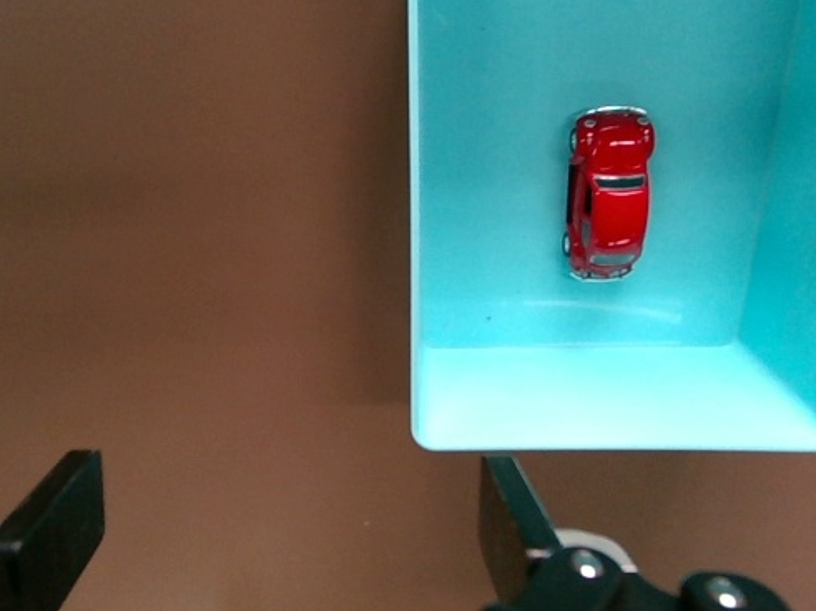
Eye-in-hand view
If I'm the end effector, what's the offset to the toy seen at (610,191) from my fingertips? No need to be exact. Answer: Right by 0.18 metres / up by 0.06 metres / forward by 0.23 metres.
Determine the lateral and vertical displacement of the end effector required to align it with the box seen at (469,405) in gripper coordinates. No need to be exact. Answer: Right by 0.09 metres / down by 0.08 metres.
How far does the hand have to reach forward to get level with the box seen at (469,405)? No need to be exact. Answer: 0.23 metres.
